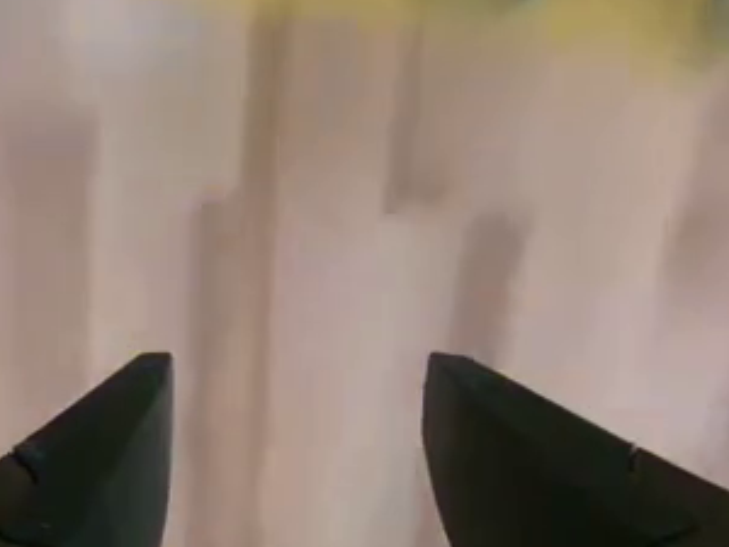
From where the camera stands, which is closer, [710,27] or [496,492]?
[496,492]

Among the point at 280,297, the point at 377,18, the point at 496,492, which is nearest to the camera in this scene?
the point at 496,492

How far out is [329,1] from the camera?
0.713 feet

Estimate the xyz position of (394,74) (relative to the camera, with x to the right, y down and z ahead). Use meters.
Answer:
(0.008, -0.056, 0.227)

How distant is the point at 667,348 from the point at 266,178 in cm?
14.0

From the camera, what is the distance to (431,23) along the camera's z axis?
22.4 centimetres

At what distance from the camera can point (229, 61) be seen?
218 millimetres

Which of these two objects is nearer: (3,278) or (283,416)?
(3,278)

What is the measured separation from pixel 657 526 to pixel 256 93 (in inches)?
7.02

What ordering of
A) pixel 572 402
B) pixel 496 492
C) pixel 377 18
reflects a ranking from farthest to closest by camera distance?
1. pixel 572 402
2. pixel 377 18
3. pixel 496 492

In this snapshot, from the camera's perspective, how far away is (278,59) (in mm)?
220

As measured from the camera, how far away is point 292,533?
0.271m

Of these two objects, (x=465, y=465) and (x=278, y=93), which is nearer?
(x=465, y=465)

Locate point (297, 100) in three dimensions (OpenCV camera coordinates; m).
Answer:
(-0.019, -0.049, 0.225)

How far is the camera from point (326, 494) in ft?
0.880

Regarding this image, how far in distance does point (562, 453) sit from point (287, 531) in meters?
0.207

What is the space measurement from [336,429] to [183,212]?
87 mm

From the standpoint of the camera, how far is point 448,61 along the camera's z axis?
228 millimetres

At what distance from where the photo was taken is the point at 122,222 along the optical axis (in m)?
0.227

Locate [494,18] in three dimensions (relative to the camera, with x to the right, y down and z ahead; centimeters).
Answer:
(3.5, -7.1, 22.7)

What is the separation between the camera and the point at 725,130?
0.249 metres

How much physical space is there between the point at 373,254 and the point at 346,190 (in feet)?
0.071

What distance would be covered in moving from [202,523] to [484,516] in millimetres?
192
